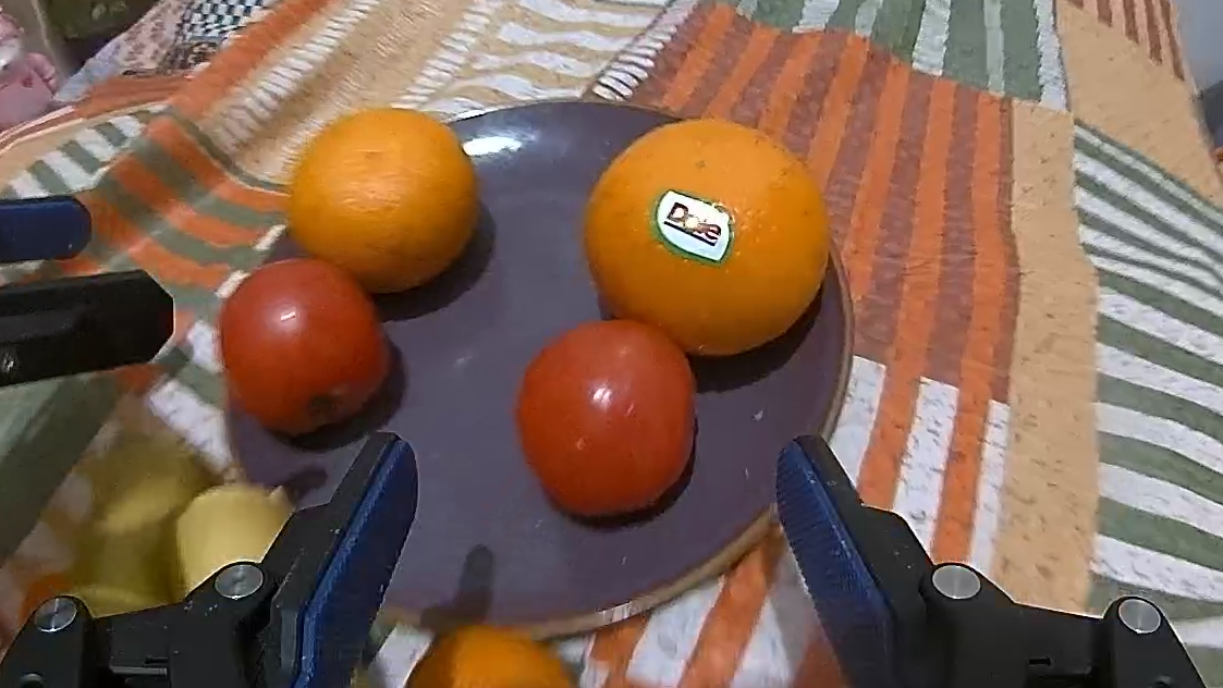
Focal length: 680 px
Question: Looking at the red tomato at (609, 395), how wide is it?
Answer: 4.2 cm

